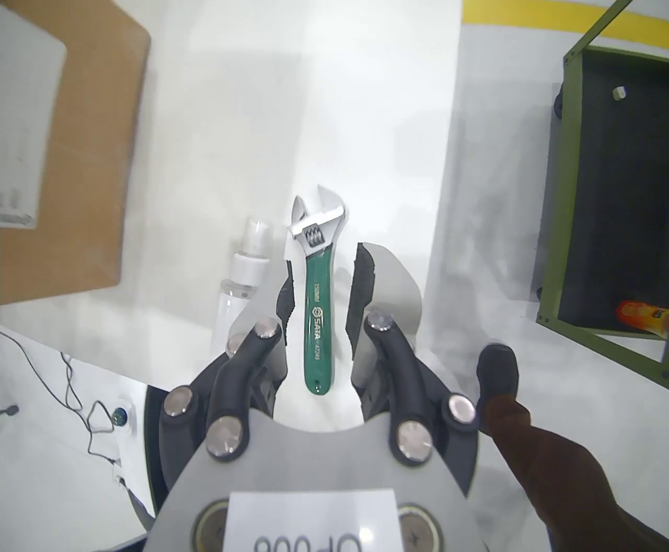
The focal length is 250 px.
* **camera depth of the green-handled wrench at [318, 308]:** 0.18 m
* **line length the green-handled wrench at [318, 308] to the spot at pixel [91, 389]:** 1.45 m
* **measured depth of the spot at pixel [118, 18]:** 0.17 m
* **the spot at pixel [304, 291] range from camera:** 0.19 m
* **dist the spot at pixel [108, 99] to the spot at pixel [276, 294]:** 0.21 m
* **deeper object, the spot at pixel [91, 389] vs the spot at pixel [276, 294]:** the spot at pixel [91, 389]
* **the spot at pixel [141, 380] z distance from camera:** 0.24 m
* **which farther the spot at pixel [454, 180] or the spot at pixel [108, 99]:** the spot at pixel [454, 180]
